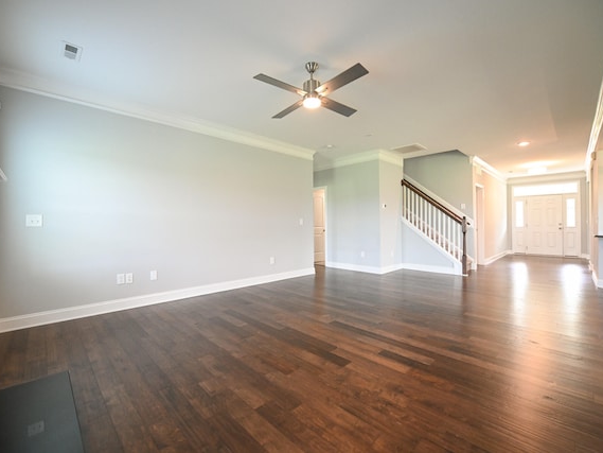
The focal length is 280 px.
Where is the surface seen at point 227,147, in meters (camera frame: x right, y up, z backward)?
(-1.25, 1.32, -4.74)

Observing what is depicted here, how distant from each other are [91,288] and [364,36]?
3985 millimetres

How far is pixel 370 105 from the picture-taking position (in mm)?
3755

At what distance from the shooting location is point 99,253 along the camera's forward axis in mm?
3436

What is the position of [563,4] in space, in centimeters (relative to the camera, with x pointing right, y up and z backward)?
(187, 158, -209)

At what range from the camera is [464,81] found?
3143 mm

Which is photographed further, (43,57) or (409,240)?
(409,240)

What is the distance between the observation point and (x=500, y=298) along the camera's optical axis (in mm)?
4139

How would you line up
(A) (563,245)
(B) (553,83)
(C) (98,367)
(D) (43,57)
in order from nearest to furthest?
(C) (98,367) < (D) (43,57) < (B) (553,83) < (A) (563,245)

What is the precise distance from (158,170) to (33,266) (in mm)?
1783

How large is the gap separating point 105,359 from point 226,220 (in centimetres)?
269

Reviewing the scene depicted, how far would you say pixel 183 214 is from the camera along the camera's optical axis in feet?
13.7

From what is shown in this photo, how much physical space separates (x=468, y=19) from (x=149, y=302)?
4.56 metres

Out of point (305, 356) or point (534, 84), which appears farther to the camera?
point (534, 84)

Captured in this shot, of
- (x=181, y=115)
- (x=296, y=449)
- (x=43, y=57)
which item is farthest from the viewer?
(x=181, y=115)

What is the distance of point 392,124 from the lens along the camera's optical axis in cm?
451

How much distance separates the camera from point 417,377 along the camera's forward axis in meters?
2.06

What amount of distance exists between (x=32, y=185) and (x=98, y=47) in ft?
5.55

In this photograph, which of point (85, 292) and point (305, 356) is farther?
point (85, 292)

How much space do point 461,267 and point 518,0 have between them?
5002 mm

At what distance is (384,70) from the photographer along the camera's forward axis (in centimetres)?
291

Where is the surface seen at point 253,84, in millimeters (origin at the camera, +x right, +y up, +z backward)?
(-537, 1586, -3163)

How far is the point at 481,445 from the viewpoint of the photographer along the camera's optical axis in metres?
1.44
